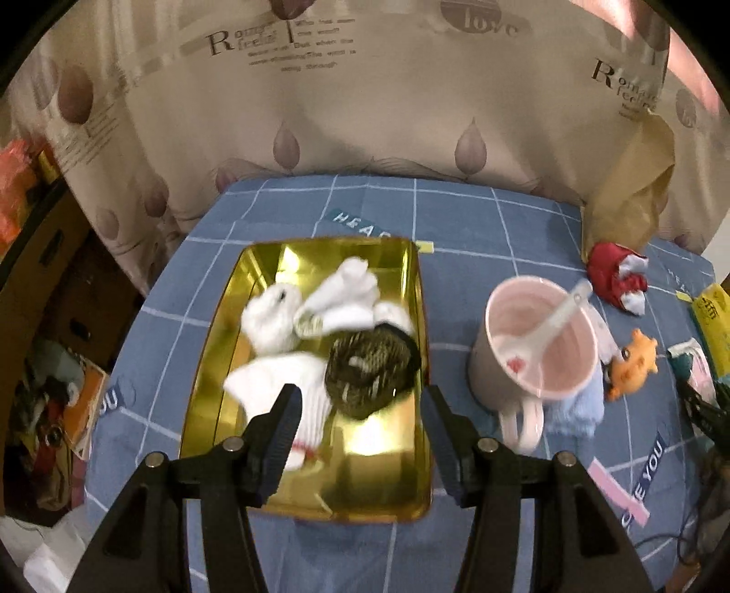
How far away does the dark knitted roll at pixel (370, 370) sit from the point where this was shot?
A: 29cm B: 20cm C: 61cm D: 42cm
B
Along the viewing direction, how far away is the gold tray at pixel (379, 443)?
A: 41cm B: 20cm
B
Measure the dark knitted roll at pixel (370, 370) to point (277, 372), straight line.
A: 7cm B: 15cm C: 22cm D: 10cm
A
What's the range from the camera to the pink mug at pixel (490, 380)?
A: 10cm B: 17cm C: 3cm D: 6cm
B
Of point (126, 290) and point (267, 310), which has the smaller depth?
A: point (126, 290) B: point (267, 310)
B
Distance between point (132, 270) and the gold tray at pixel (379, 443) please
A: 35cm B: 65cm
B
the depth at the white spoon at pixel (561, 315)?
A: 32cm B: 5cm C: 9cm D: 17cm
D
